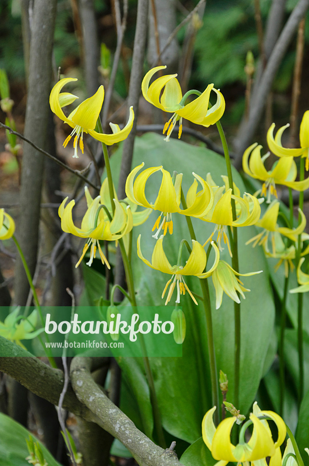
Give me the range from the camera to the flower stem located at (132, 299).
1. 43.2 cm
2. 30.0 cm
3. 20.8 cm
1
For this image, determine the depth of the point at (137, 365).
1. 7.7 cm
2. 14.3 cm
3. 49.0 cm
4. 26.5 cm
3
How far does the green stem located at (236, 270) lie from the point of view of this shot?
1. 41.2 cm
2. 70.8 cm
1
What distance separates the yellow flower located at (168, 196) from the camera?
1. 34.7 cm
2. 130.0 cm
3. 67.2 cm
1
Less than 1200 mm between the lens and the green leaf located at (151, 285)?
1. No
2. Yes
2
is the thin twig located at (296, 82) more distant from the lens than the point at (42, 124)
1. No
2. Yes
2
